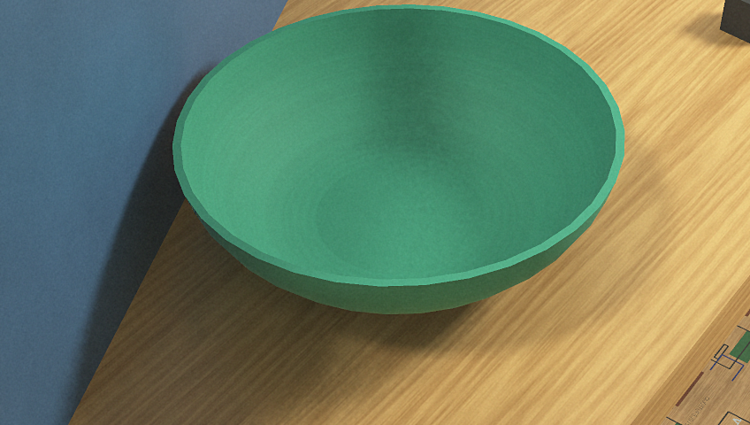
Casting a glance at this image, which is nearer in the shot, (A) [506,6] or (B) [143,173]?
(B) [143,173]

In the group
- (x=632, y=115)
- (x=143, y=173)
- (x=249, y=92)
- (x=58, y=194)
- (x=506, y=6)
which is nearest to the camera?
(x=58, y=194)

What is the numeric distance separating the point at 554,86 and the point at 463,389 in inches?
5.16

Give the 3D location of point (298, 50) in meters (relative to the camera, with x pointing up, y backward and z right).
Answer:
(0.064, -0.481, -0.030)

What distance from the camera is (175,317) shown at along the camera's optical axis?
42.5 cm

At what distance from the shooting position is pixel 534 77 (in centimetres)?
47.0

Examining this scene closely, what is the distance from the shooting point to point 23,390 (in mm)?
358

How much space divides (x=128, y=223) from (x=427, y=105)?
135 millimetres

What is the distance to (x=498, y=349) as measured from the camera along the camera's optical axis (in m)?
0.409

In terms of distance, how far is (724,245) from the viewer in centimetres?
44.2

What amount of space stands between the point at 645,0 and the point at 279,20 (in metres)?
0.171

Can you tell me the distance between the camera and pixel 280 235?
0.445 meters

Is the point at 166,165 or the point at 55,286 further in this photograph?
the point at 166,165

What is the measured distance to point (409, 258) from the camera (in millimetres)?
438

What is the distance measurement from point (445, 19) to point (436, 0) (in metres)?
0.093

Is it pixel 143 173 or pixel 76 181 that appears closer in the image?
pixel 76 181

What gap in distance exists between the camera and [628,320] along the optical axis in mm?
417

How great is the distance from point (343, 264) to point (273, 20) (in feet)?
0.547

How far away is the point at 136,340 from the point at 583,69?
0.189 meters

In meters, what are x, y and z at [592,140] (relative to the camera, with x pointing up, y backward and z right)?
(0.026, -0.441, 0.079)

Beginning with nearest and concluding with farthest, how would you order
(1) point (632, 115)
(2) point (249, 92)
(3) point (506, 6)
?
(2) point (249, 92)
(1) point (632, 115)
(3) point (506, 6)

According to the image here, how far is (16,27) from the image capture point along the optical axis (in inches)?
12.86

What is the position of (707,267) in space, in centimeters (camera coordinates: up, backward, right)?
(-2.0, -43.4, 11.9)
